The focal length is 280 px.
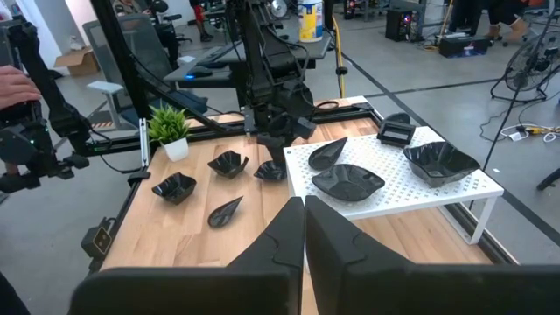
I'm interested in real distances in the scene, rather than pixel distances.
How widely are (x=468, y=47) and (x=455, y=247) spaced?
430.6cm

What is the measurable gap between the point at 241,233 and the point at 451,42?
14.265 ft

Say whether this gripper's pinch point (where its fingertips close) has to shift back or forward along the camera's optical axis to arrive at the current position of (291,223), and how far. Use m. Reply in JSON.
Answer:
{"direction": "back", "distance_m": 0.030}

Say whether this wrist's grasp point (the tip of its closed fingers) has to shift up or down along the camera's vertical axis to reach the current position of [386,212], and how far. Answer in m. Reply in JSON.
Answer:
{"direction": "down", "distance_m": 0.063}

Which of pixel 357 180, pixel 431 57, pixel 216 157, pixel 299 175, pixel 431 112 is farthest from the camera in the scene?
pixel 431 57

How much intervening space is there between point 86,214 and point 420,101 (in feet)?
10.031

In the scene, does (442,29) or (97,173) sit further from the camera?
(442,29)

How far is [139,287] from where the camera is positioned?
3.5cm

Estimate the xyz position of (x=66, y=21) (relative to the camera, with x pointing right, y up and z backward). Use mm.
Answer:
(-3601, 2354, -4824)

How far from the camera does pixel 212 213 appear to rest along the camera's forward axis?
629 millimetres

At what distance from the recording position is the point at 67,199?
2078 millimetres

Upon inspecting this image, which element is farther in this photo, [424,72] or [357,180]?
[424,72]

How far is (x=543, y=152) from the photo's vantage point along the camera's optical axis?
78.57 inches

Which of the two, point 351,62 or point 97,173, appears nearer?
point 97,173

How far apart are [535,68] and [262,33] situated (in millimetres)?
3151

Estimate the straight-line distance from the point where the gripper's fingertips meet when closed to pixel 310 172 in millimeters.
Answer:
410

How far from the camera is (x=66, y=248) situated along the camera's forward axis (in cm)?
168.4

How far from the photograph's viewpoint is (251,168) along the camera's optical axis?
2.552 ft

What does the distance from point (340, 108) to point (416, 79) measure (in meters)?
2.837

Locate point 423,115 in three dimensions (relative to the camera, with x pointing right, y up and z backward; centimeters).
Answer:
(133.9, 39.5, -260.1)

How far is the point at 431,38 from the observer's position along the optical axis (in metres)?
4.502

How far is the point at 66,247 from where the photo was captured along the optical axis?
5.548 ft

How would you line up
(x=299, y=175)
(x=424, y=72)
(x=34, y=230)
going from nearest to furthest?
1. (x=299, y=175)
2. (x=34, y=230)
3. (x=424, y=72)

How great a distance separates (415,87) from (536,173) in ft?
5.201

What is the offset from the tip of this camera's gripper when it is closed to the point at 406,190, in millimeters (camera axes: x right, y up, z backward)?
(197, -32, -346)

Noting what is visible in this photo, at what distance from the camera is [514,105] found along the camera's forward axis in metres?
2.605

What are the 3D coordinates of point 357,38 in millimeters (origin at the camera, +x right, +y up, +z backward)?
(1460, 2186, -5160)
